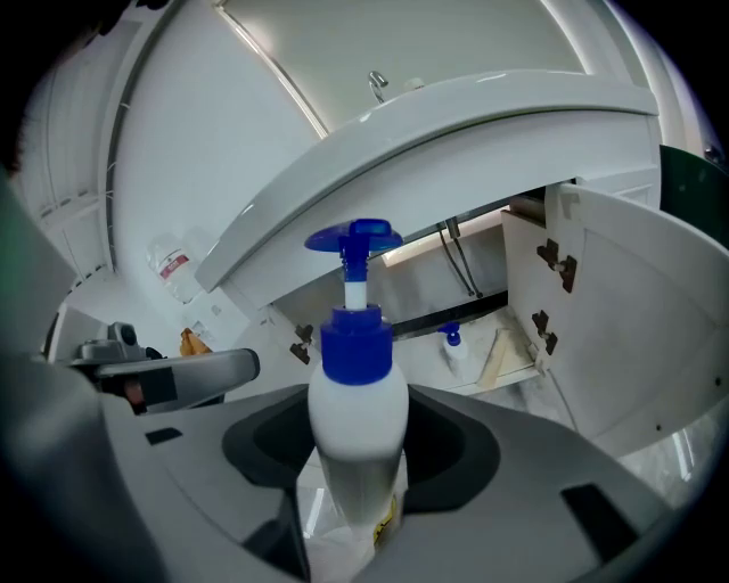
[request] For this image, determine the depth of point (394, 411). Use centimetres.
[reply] roughly 6.5cm
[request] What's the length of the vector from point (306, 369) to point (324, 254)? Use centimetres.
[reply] roughly 27.3cm
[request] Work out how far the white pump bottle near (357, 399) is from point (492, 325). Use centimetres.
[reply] roughly 63.1cm
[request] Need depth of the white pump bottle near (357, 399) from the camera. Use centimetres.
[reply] roughly 6.4cm
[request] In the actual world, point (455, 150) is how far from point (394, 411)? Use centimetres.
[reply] roughly 23.4cm
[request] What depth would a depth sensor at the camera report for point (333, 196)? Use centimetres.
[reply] roughly 18.7cm
